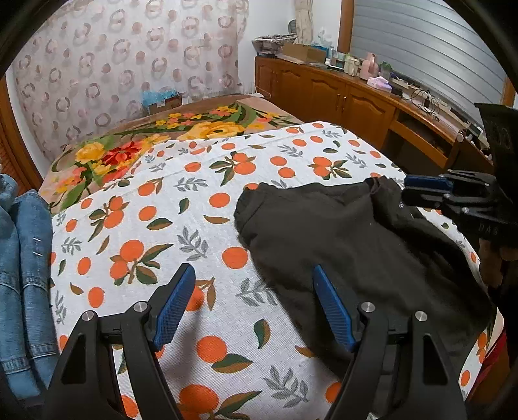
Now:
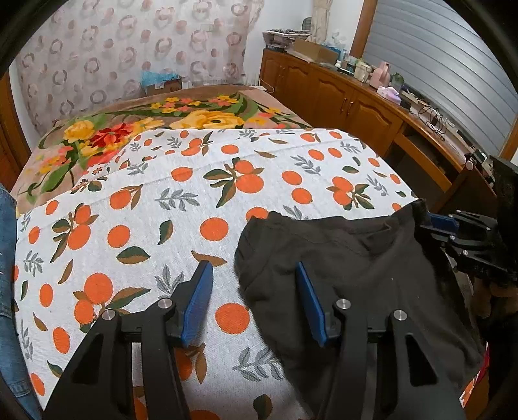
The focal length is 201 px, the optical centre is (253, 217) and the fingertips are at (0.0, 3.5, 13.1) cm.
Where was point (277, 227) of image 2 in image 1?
[264, 192]
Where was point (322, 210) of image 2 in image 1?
[304, 181]
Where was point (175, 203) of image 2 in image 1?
[189, 186]
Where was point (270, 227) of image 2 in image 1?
[258, 192]
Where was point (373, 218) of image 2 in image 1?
[350, 184]
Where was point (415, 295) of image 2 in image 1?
[396, 242]
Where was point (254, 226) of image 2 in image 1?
[247, 194]
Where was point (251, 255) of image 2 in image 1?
[243, 210]
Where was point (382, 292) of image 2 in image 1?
[362, 237]
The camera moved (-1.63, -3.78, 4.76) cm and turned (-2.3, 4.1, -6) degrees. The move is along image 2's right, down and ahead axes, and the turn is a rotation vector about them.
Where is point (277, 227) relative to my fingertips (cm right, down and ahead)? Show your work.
Match in image 1: (264, 192)
Lens distortion: small
Without the rotation = (264, 192) rotated by (2.3, -4.1, 6) degrees = (253, 184)
Parallax in y = 184 - 227 = -43 px
Pixels from centre = 184 - 217 = -33 px
Depth = (focal length * move down - pixels from centre * move ahead) / parallax = (201 * (-3.78) - (-33) * 4.76) / (-43) = (-759.78 - (-157.08)) / (-43) = -602.7 / (-43) = 14.0 cm
Right of the camera = (x - centre x) * depth / focal length = (277 - 253) * 14.0 / 201 = 1.7 cm
Down from the camera = (y - centre y) * depth / focal length = (227 - 217) * 14.0 / 201 = 0.7 cm
From the fingertips = (right, down, depth) - fingertips = (1.7, 0.7, 14.0) - (0.0, 3.5, 13.1) = (1.7, -2.8, 0.9) cm
Between the fingers? no
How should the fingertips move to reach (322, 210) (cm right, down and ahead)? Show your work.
Match in image 1: (304, 181)
Lens distortion: small
Without the rotation = (304, 181) rotated by (2.3, -4.1, 6) degrees = (293, 178)
Parallax in y = 178 - 210 = -32 px
Pixels from centre = 178 - 217 = -39 px
Depth = (focal length * move down - pixels from centre * move ahead) / parallax = (201 * (-3.78) - (-39) * 4.76) / (-32) = (-759.78 - (-185.64)) / (-32) = -574.14 / (-32) = 17.9 cm
Right of the camera: about 6.4 cm
Down from the camera: about -0.6 cm
From the fingertips = (right, down, depth) - fingertips = (6.4, -0.6, 17.9) - (0.0, 3.5, 13.1) = (6.4, -4.1, 4.8) cm
Between the fingers? no
